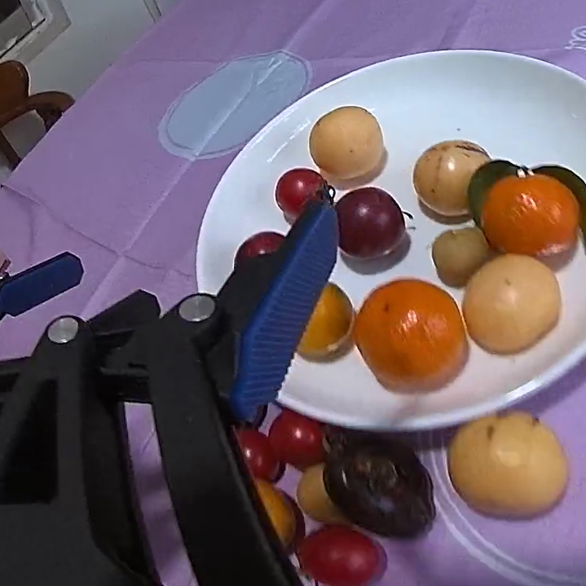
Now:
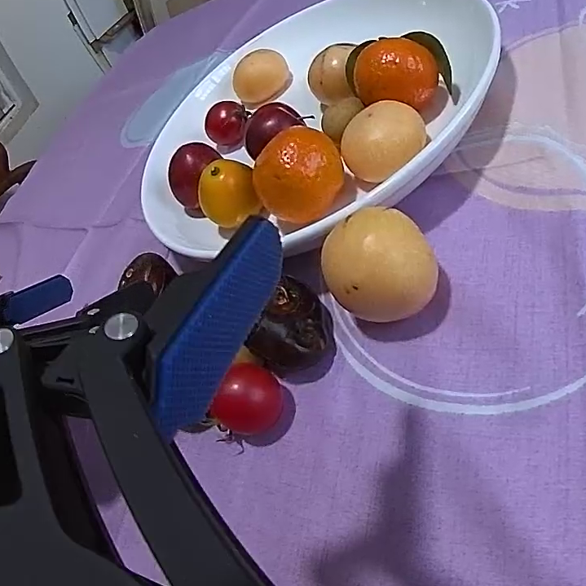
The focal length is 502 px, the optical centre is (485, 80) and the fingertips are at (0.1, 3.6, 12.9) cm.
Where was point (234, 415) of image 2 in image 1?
[329, 574]
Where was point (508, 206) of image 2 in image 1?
out of view
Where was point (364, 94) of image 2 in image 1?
[492, 234]
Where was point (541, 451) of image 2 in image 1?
out of view
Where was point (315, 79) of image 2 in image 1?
[427, 185]
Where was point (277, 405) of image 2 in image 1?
[376, 567]
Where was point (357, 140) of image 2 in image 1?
[488, 308]
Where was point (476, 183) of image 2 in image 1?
out of view
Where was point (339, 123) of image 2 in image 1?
[459, 263]
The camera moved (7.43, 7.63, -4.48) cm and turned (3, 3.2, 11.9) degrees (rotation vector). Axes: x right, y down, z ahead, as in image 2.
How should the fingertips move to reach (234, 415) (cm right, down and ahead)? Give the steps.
In image 1: (329, 574)
Lens distortion: too large to triangulate
Depth ≈ 14.3 cm
Right of the camera ≈ -9.7 cm
Down from the camera ≈ 12.9 cm
Offset = (right, down, depth) - fingertips = (-9.7, 12.9, 14.3) - (0.1, 3.6, 12.9) = (-9.8, 9.3, 1.4) cm
Between the fingers? no
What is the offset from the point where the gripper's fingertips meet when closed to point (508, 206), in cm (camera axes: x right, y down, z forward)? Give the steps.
In image 1: out of view, so can't triangulate
Depth ≈ 22.6 cm
Right of the camera = (x - centre x) * depth / focal length = (508 - 485) * 22.6 / 502 = 1.0 cm
Down from the camera = (y - centre y) * depth / focal length = (206 - 80) * 22.6 / 502 = 5.7 cm
Offset = (right, down, depth) - fingertips = (1.0, 5.7, 22.6) - (0.1, 3.6, 12.9) = (0.9, 2.1, 9.7) cm
Between the fingers? no
